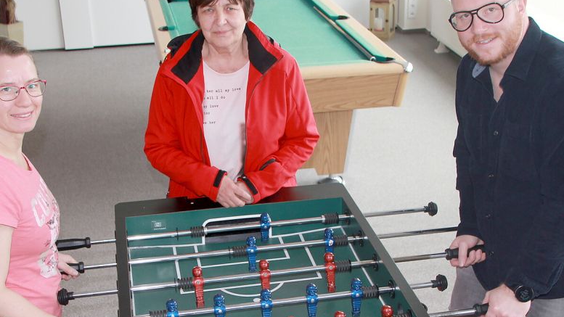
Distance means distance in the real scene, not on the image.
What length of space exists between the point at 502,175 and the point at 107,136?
352cm

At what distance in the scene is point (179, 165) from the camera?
2243 mm

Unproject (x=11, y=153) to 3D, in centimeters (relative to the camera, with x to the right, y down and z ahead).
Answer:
(-66, -1, 168)

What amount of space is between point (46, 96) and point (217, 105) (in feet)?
11.9

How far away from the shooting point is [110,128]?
4.91 meters

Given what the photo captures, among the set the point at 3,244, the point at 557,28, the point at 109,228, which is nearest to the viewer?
the point at 3,244

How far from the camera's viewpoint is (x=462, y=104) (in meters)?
1.94

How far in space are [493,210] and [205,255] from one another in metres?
0.76

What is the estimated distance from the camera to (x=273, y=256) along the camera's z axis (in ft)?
6.35

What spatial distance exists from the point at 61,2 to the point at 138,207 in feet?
16.2

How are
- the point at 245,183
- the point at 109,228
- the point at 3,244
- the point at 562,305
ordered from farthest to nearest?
1. the point at 109,228
2. the point at 245,183
3. the point at 562,305
4. the point at 3,244

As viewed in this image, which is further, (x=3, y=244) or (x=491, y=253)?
(x=491, y=253)

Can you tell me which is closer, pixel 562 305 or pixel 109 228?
pixel 562 305

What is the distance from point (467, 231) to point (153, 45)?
5.21 meters

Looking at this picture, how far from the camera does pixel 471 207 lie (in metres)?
1.99

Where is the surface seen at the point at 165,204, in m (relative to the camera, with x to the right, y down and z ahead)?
(-0.34, 0.14, 2.02)

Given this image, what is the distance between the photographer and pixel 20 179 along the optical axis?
5.40 feet

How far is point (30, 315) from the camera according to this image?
5.10ft

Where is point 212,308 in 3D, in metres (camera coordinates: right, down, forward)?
(-0.16, 0.35, 1.61)

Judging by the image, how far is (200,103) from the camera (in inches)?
89.4

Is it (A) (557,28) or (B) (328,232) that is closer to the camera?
(B) (328,232)

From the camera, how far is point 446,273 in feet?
10.7

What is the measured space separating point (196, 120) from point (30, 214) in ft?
2.46
